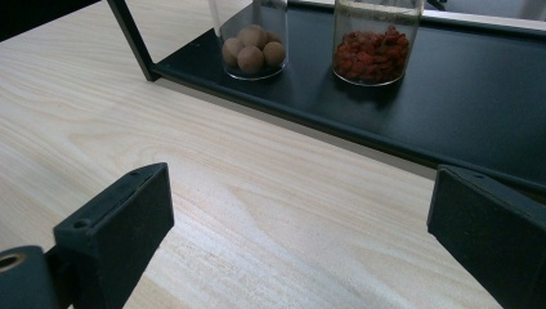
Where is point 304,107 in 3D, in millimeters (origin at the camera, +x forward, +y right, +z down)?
(225, 26, -38)

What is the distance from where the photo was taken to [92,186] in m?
0.197

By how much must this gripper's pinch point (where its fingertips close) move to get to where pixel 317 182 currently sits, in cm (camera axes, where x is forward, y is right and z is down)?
(7.0, 2.0, 1.2)

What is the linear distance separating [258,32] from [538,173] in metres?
0.209

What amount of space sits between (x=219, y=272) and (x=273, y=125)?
118 millimetres

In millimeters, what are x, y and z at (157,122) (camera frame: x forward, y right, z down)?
(238, -98, -27)

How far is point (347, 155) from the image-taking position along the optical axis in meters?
0.197

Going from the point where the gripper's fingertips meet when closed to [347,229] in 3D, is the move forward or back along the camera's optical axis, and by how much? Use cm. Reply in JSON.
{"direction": "forward", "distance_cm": 4.6}

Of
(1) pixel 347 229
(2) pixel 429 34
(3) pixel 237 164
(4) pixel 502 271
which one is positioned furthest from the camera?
(2) pixel 429 34

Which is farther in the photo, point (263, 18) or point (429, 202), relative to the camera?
point (263, 18)

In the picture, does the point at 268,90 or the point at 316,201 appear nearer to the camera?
the point at 316,201

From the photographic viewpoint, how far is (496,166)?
172 millimetres

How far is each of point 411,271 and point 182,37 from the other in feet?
1.134

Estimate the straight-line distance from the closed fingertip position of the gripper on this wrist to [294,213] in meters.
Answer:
0.064

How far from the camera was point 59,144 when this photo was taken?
229 millimetres

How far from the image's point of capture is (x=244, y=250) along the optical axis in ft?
0.510

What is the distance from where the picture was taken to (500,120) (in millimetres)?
198

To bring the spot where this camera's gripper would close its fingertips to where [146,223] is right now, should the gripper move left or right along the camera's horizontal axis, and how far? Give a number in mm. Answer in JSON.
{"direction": "left", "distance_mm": 39}

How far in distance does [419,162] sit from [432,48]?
0.147 metres

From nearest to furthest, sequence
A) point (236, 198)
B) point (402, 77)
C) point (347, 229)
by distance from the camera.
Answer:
point (347, 229), point (236, 198), point (402, 77)

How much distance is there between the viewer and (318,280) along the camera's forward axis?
0.142m

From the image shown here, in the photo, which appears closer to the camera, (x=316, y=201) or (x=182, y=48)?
(x=316, y=201)

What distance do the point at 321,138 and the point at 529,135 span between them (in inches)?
5.43

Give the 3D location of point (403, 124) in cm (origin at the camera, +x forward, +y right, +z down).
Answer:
(20.3, 9.5, -2.2)

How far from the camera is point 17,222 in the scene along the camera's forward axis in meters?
0.181

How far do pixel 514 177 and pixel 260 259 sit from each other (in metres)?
0.151

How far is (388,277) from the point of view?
140 millimetres
